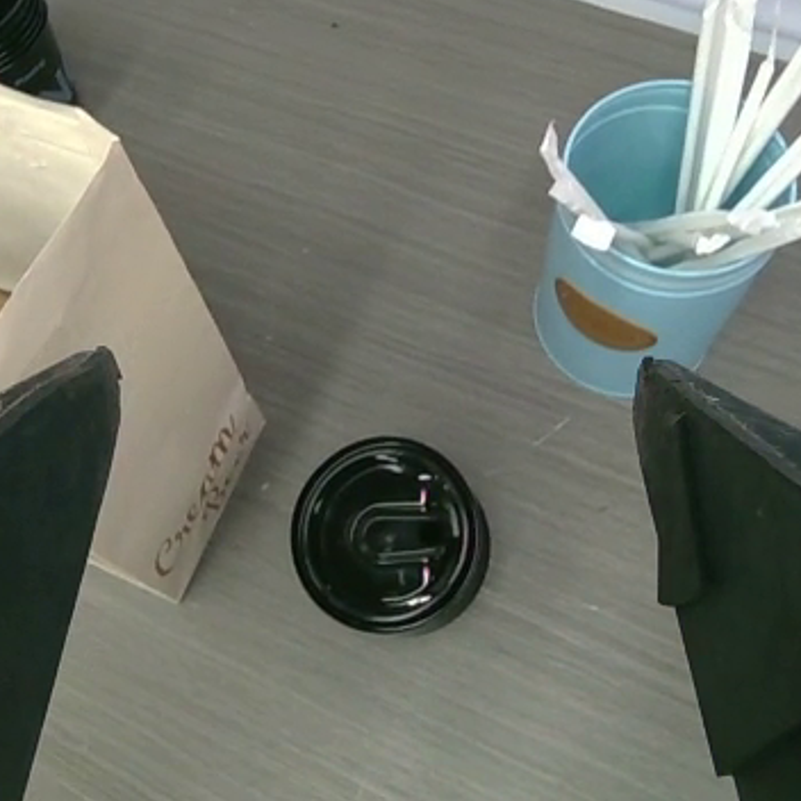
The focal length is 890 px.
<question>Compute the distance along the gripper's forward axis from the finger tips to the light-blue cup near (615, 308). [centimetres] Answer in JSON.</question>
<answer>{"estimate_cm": 17.6}</answer>
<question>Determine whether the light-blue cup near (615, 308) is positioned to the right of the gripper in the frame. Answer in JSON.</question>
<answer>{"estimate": true}</answer>
